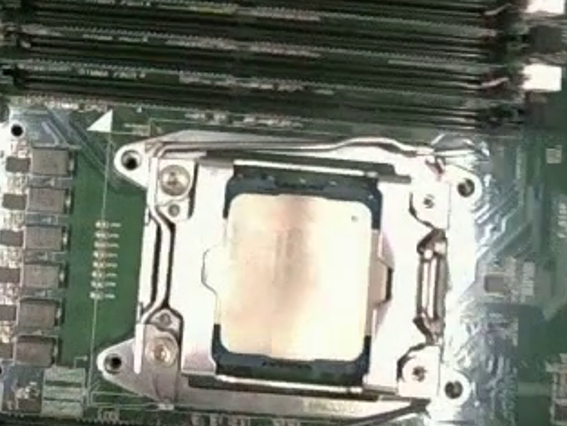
<question>Less than 20 inches between the lens and the closed cover seen at <163, 345>? Write 1 for yes and 0 for no.</question>
<answer>1</answer>
<question>what is distance between the closed cover seen at <163, 345> and the cpu seen at <297, 274>
Answer in inches. Just the number.</question>
<answer>1.6</answer>
<question>Range to the cpu seen at <297, 274>? Answer in inches. Just the number.</question>
<answer>7.7</answer>
<question>Find the distance between the surface at <227, 321> and the camera. Answer in inches. Just the number.</question>
<answer>7.6</answer>
<question>the camera and the surface at <522, 251> less than 20 inches apart? Write 1 for yes and 0 for no.</question>
<answer>1</answer>
<question>Quick check: how far is the surface at <334, 124> from the surface at <524, 332>? Answer in inches. Just the number.</question>
<answer>3.1</answer>
<question>In this picture, how far from the camera is the surface at <270, 19>? Answer in inches. Just the number.</question>
<answer>7.8</answer>
<question>In the actual world, the surface at <511, 392> is how far from the surface at <328, 29>? Answer in inches. Just the number.</question>
<answer>4.5</answer>
